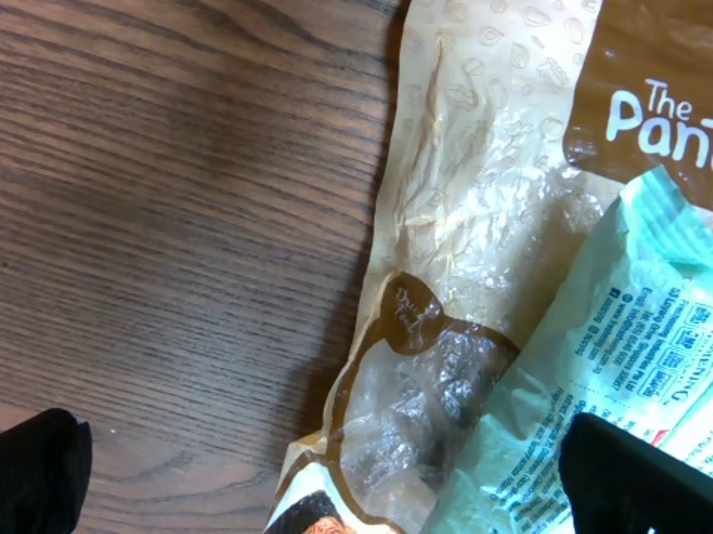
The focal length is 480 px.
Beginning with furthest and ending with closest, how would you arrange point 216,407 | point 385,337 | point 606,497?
point 216,407 → point 385,337 → point 606,497

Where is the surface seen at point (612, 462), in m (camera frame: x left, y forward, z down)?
(-0.042, 0.083, 0.032)

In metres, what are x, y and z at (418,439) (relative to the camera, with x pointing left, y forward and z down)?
(-0.018, 0.146, 0.052)

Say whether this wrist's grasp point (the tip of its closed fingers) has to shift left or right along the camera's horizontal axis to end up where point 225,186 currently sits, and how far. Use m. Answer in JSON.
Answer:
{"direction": "left", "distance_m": 0.030}

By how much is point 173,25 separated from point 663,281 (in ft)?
0.437

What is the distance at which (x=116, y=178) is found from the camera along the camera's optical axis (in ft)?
0.465

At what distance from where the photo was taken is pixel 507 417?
0.119 meters

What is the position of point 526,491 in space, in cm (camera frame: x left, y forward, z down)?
(-4.0, 11.7, 5.3)

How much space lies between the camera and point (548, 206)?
0.397 feet

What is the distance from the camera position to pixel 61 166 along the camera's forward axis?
0.458 feet

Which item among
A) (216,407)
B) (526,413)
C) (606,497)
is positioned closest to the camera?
(606,497)

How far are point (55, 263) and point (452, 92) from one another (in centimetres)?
13.2

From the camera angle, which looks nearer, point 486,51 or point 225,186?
point 486,51

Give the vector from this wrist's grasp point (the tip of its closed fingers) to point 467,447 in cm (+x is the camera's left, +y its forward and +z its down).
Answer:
(-3.8, 3.2, 1.3)

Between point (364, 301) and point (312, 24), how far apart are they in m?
0.083

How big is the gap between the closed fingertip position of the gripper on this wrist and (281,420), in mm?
84

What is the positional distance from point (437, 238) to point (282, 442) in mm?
101

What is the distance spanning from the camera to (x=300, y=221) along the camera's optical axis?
14.9cm

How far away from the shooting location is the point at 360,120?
140 millimetres

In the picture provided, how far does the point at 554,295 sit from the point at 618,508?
0.172ft

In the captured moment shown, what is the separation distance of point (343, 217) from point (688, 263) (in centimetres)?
8.6

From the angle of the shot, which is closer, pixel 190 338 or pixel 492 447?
pixel 492 447

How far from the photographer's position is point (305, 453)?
0.159 m

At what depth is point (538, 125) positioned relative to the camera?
0.117m

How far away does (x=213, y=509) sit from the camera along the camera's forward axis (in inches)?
7.37

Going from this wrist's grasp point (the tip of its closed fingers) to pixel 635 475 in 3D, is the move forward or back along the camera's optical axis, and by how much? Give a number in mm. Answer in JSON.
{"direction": "back", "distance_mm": 17}

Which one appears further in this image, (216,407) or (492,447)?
(216,407)
